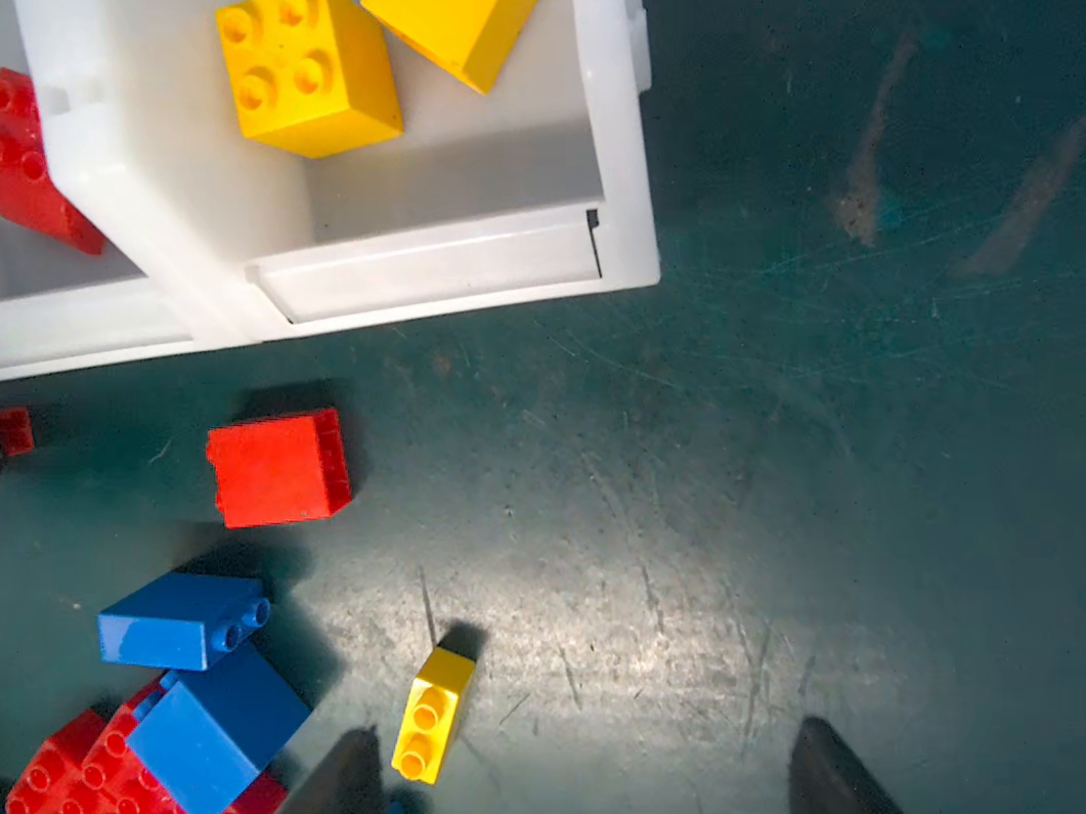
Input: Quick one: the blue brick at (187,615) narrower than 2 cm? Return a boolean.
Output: False
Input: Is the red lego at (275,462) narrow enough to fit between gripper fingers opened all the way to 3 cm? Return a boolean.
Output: False
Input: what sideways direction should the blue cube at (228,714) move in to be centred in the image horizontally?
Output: Right
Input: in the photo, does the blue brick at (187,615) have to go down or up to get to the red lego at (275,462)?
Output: Up
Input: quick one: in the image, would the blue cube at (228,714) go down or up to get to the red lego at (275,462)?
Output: Up
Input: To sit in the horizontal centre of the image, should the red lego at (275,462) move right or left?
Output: Right
